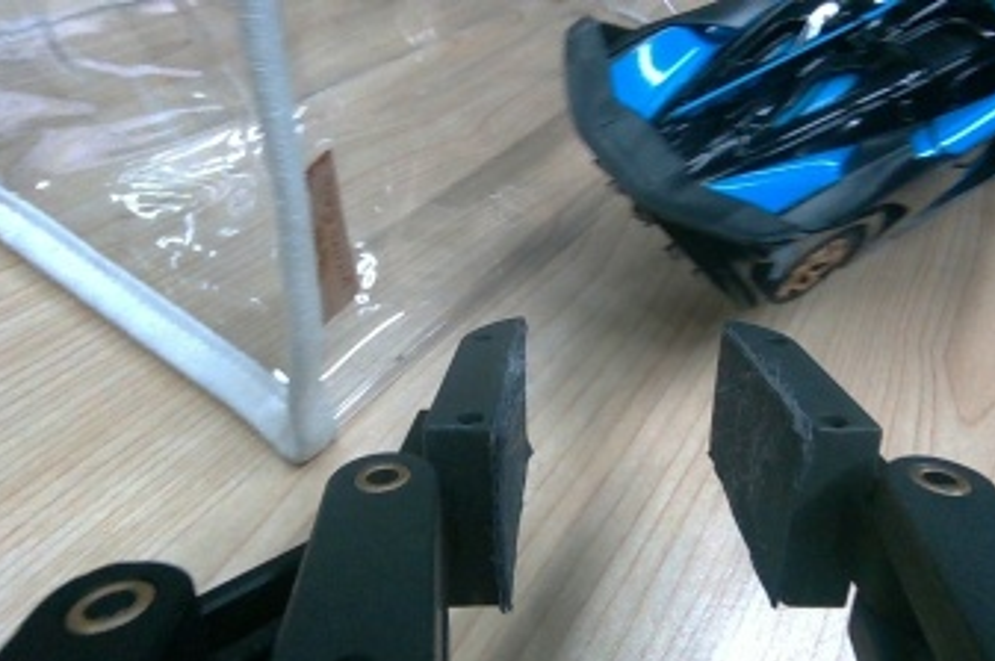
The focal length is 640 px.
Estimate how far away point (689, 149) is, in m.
0.126
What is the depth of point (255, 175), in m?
0.190
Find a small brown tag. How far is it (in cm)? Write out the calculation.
Position in the image: (332, 231)
Endpoints: (321, 155), (342, 307)
Size in the image = √((342 - 321)² + (307 - 155)²) = 153 px
True size ≈ 3.1 cm
Distance = focal length × true size / size in the image = 640 × 3.1 / 153 = 13.0 cm
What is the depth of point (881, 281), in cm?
20.8
